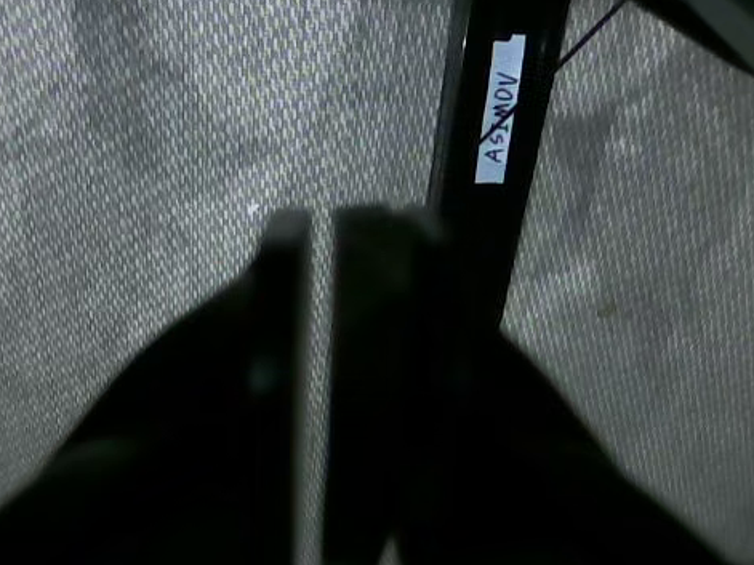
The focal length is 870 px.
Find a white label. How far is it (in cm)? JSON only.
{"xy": [508, 55], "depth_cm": 52.9}
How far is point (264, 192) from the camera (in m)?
0.60
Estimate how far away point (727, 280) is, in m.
0.64
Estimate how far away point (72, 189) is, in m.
0.60
